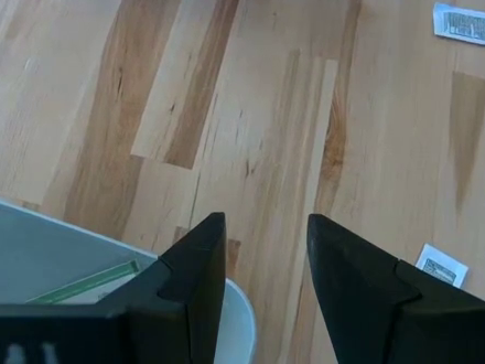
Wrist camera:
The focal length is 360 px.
Can you tell me the distance from the gripper's fingers to the green-and-white strip packet at pixel (84,292)?
That's about 162 mm.
What lateral offset do the fingertips have to make up to be aligned with the green-white strip at pixel (100,278)?
About 97 mm to the left, I think.
Does the robot need to move its hand up or down, as its camera sees things, to point at the green-white strip at pixel (100,278)?
Direction: down.
How far is the green-white strip at pixel (100,278) from me, looking through this camera?
Its depth is about 221 mm.
